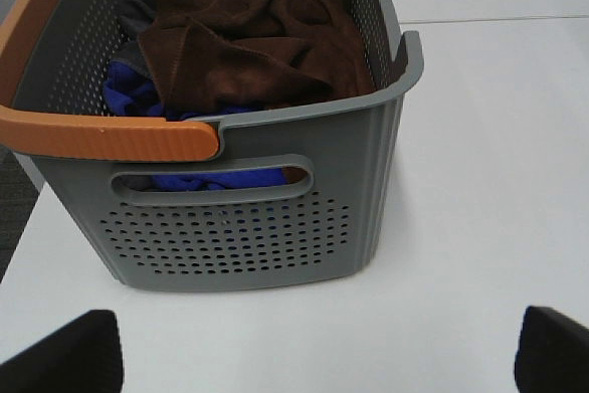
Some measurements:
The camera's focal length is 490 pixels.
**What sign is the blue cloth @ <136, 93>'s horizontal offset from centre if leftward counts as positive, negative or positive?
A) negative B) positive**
B)

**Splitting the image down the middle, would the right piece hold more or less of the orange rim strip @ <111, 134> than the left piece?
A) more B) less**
B)

